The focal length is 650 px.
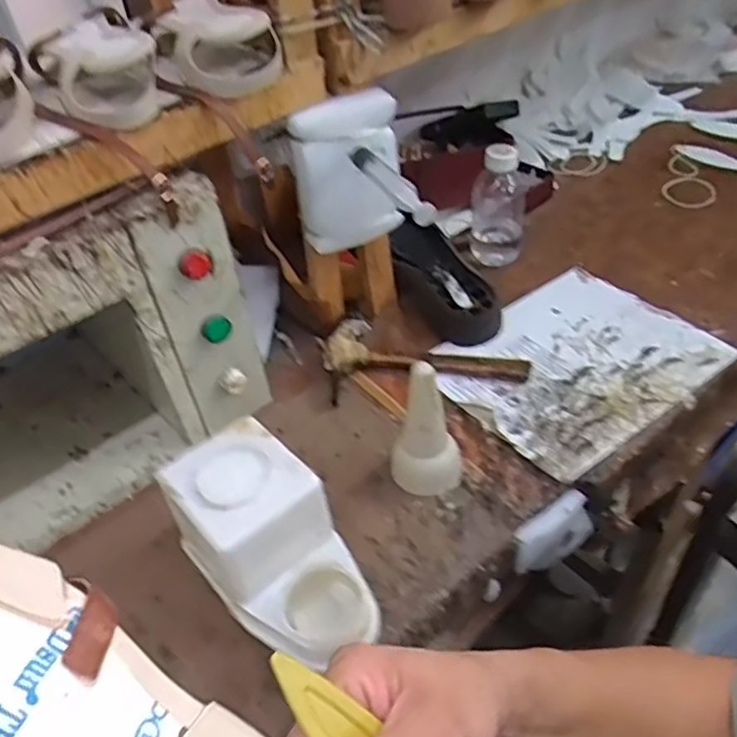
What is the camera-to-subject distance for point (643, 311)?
2.657ft

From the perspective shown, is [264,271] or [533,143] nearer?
[264,271]

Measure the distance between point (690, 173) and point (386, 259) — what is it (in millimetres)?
609

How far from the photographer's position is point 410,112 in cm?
109.3

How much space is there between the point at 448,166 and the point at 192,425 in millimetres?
496

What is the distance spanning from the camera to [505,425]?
0.69 meters

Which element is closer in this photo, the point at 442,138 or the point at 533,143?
the point at 442,138

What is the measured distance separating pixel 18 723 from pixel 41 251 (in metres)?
0.40

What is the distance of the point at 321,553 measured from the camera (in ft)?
1.83

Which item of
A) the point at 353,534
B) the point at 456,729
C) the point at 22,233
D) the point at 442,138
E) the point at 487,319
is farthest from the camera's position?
the point at 442,138

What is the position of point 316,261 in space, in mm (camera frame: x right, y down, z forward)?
(-61, -126, 763)

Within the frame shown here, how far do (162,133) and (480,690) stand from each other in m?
0.48

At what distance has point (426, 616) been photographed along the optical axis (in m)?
0.56

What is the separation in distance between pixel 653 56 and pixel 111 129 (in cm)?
126.3

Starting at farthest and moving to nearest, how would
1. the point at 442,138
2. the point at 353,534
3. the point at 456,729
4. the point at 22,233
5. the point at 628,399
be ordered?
the point at 442,138
the point at 628,399
the point at 353,534
the point at 22,233
the point at 456,729

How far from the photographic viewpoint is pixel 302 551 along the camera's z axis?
53.7cm

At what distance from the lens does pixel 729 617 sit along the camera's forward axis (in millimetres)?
747

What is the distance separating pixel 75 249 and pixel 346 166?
271 mm

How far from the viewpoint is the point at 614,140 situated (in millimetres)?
1164

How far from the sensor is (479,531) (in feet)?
2.00

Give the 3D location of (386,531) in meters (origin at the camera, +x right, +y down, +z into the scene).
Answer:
(0.017, 0.154, 0.613)

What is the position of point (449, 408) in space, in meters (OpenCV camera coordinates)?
(0.090, 0.045, 0.721)

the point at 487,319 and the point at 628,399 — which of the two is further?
the point at 487,319
